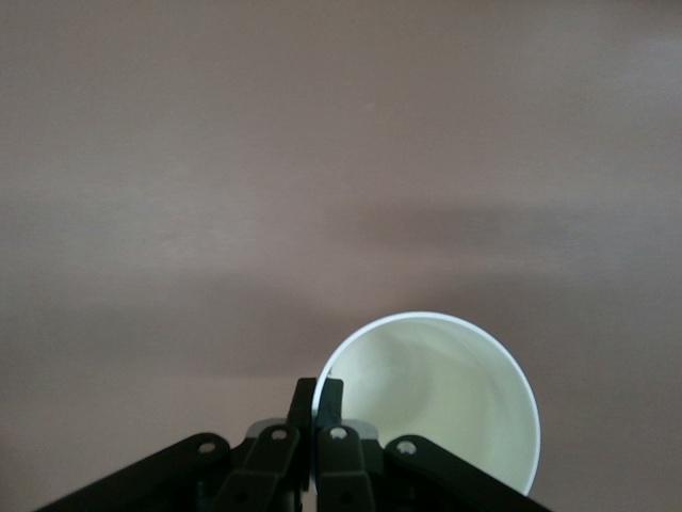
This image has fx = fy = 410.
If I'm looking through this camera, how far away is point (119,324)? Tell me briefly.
That's 29.6 cm.
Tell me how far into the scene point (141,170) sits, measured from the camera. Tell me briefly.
28.8 cm.
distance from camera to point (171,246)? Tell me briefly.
29.2 cm.
